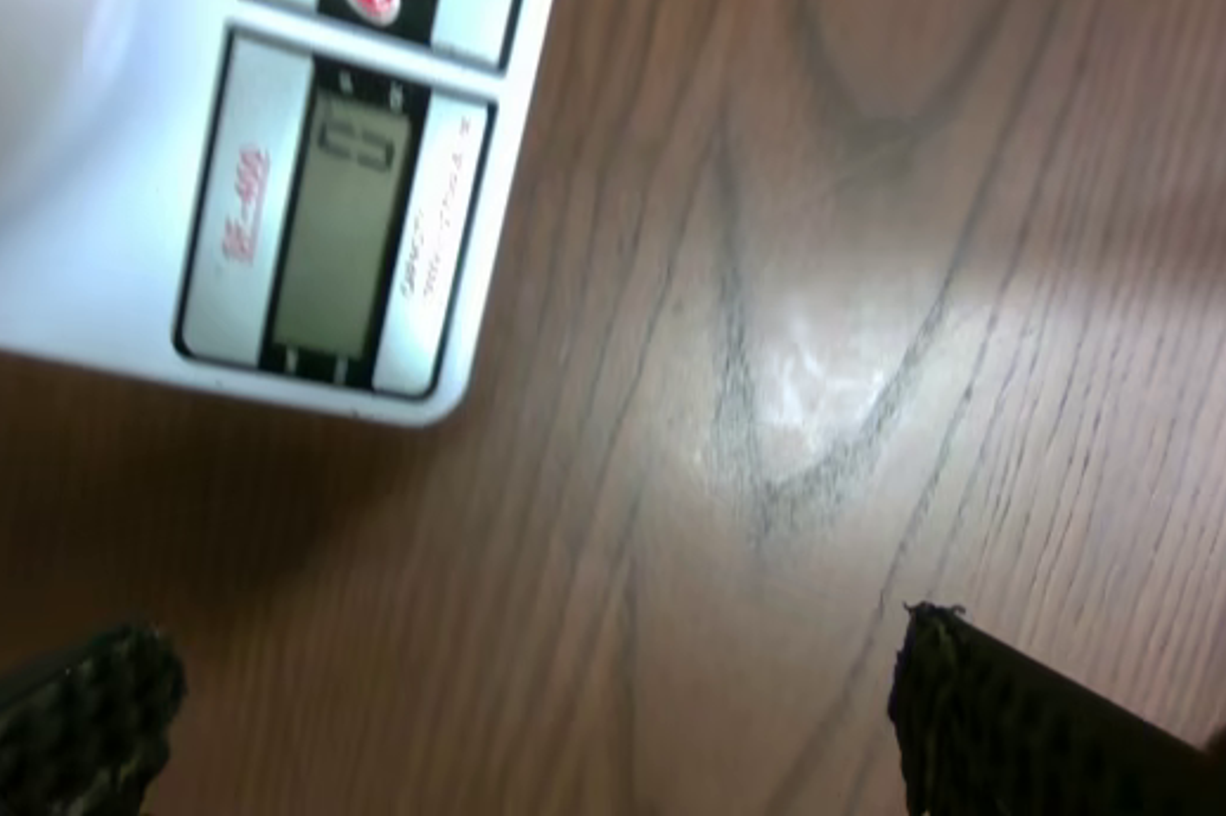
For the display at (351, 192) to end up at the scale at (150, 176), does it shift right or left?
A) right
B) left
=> B)
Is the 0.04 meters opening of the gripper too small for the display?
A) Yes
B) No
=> B)
